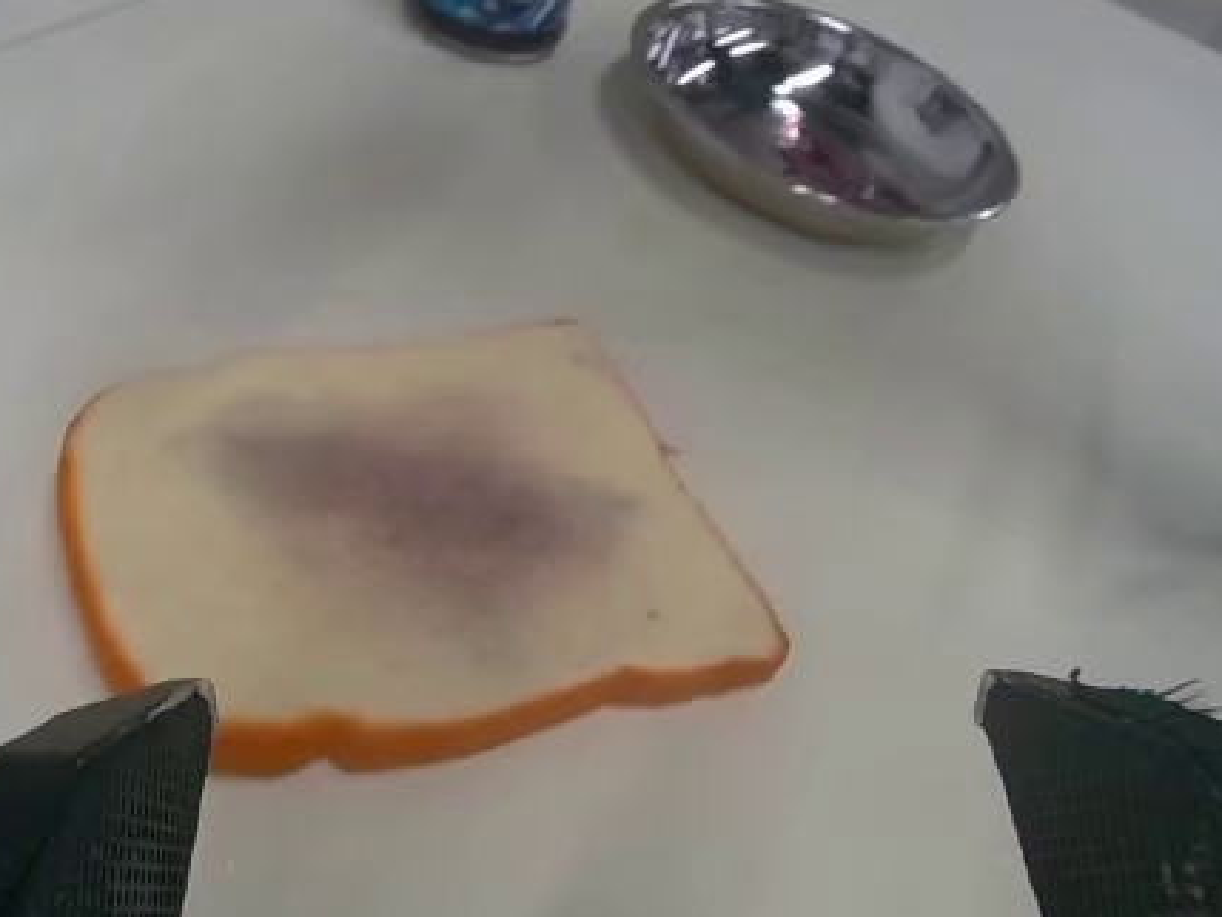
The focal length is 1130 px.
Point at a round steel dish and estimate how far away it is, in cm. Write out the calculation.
Position in the image: (816, 123)
Endpoints: (636, 26), (991, 215)
Span in the image = √((991 - 636)² + (215 - 26)²) = 402 px
Actual span ≈ 13.4 cm
Depth = focal length × actual span / span in the image = 1130 × 13.4 / 402 = 37.7 cm
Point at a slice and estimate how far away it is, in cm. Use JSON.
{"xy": [437, 551], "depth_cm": 22.7}
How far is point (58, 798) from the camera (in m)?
0.072
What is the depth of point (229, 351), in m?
0.262
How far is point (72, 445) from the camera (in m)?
0.219
